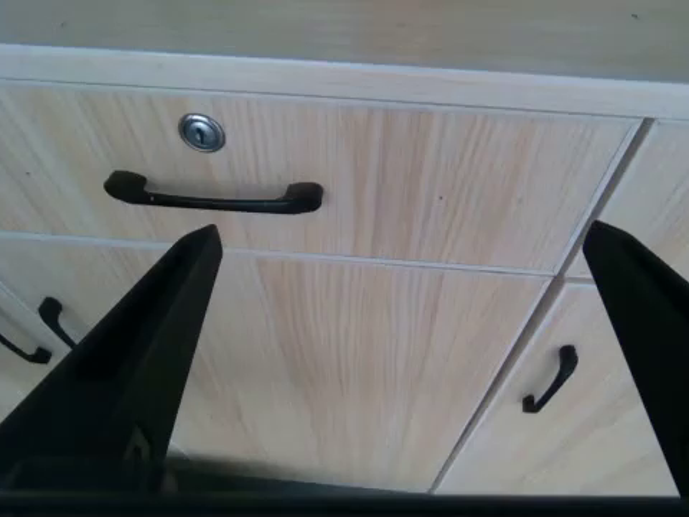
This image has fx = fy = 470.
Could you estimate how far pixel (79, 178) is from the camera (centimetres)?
About 32.6 centimetres.
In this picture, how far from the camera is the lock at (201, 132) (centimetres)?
About 28.1 centimetres.
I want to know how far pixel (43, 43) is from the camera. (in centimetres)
About 24.7 centimetres.
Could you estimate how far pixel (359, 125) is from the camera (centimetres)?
About 26.8 centimetres.
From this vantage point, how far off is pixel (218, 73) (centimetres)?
About 24.7 centimetres.
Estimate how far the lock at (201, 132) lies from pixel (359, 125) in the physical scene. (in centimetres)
About 9.3 centimetres.
